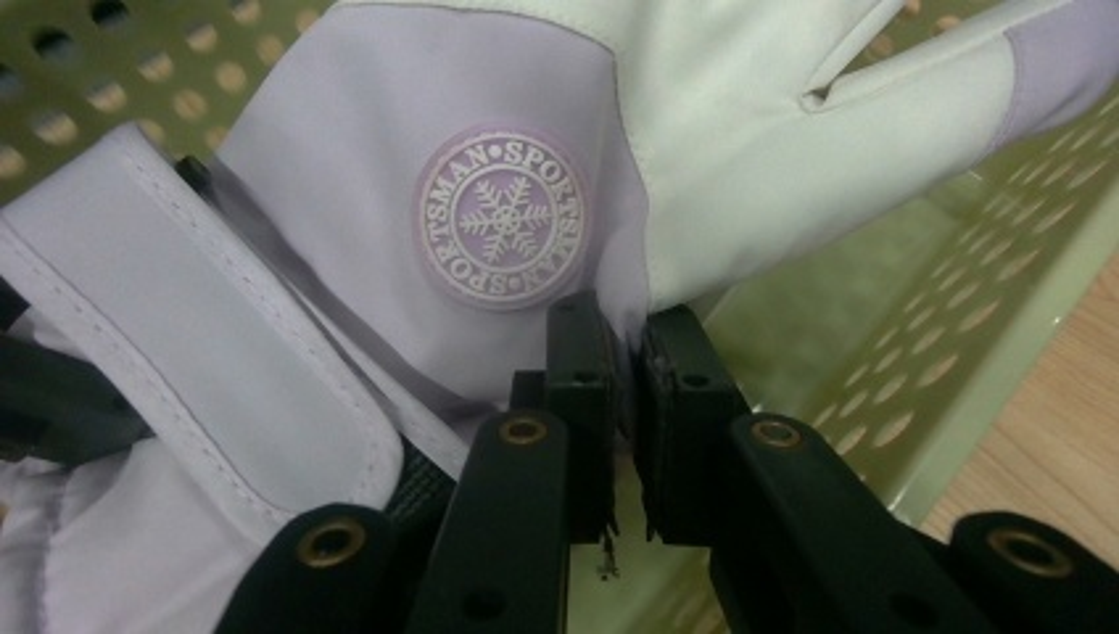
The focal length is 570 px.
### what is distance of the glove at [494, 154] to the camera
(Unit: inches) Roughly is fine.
Roughly 4 inches

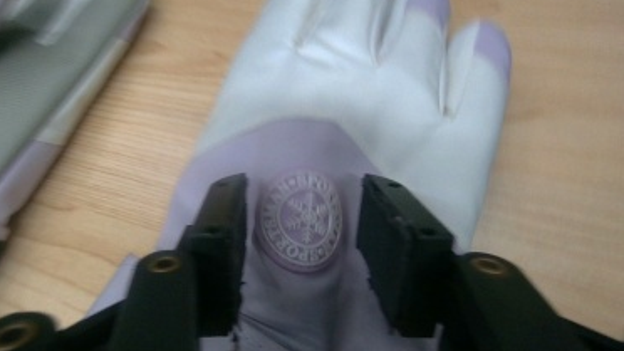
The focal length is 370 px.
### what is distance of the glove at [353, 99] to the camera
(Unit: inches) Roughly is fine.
Roughly 5 inches

